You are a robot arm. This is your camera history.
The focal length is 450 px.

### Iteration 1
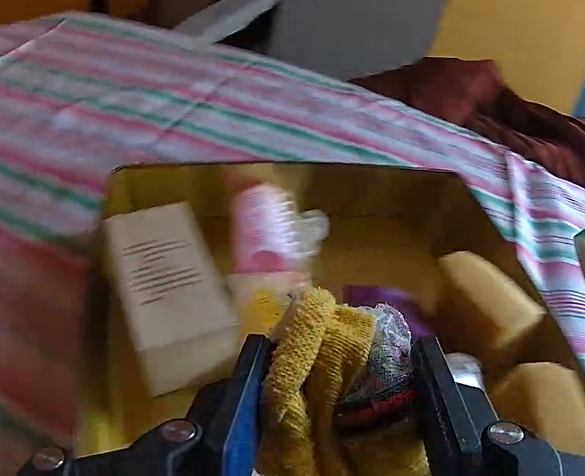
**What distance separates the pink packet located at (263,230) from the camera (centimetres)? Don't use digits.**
twenty-nine centimetres


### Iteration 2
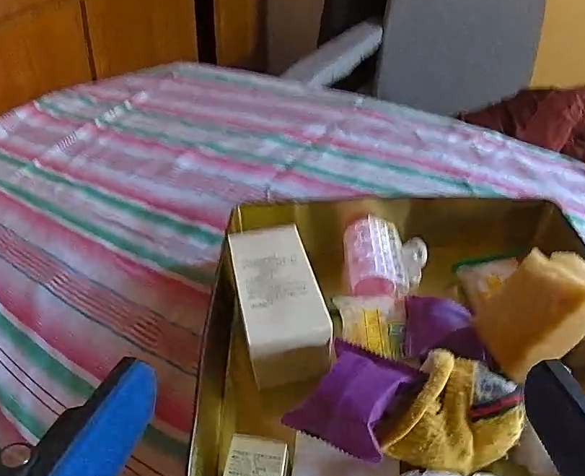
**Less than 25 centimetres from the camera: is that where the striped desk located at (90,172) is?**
nope

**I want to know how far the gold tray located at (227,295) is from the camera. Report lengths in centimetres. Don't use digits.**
thirty centimetres

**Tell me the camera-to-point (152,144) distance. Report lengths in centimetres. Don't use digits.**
fifty-four centimetres

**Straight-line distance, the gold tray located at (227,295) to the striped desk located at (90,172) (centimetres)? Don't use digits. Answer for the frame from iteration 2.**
thirty-one centimetres

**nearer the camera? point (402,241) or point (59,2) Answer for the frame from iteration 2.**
point (402,241)

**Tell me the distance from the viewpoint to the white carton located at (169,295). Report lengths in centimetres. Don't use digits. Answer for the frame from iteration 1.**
twenty-two centimetres

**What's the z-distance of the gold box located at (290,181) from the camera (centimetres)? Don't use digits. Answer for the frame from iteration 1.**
thirty-three centimetres

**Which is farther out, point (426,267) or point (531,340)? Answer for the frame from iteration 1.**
point (426,267)

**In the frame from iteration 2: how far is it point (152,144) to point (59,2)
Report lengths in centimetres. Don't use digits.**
forty-eight centimetres

